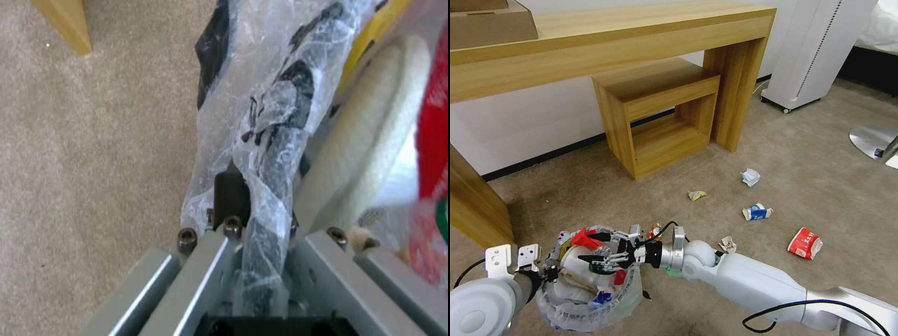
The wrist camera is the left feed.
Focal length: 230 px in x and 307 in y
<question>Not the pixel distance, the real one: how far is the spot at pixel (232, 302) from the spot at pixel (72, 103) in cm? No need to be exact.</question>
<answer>49 centimeters or so.</answer>
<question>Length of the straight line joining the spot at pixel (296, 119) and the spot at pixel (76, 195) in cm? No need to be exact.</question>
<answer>That's roughly 45 centimeters.</answer>
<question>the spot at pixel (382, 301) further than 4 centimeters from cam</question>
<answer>Yes.</answer>
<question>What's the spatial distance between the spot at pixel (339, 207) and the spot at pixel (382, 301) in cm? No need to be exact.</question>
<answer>Best guess: 6 centimeters.</answer>
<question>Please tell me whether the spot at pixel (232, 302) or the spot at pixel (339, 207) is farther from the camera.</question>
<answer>The spot at pixel (339, 207), I'd say.</answer>
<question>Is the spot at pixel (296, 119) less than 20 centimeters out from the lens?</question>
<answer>Yes.</answer>
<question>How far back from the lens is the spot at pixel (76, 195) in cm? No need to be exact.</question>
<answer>About 43 centimeters from the camera.</answer>
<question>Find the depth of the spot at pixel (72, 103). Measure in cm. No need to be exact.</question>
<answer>45 centimeters from the camera.</answer>
